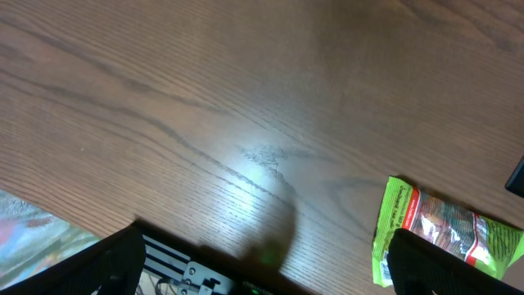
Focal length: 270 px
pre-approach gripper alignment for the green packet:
24.0 cm right / 14.8 cm down.
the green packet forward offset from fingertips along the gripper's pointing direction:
14.5 cm.
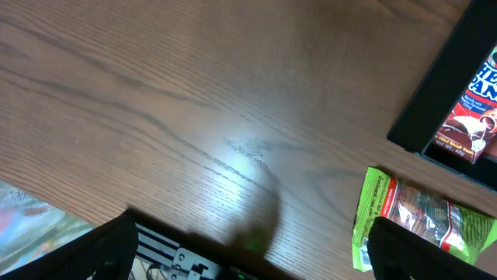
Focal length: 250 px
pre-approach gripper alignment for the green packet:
24.5 cm right / 14.9 cm down.
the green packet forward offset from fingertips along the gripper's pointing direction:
14.5 cm.
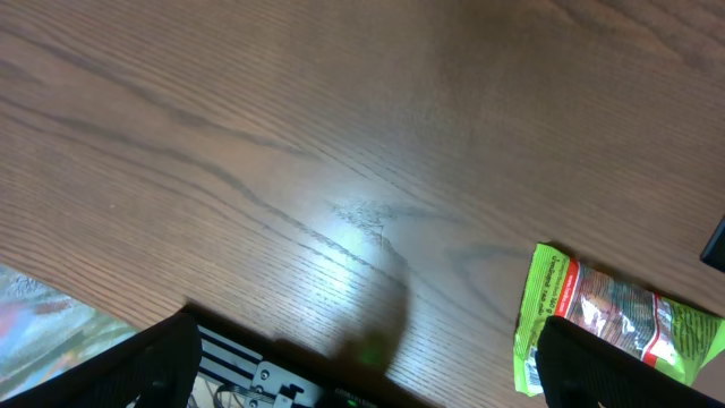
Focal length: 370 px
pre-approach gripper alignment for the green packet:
24.3 cm right / 14.8 cm down.
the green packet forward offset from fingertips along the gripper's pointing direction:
14.5 cm.
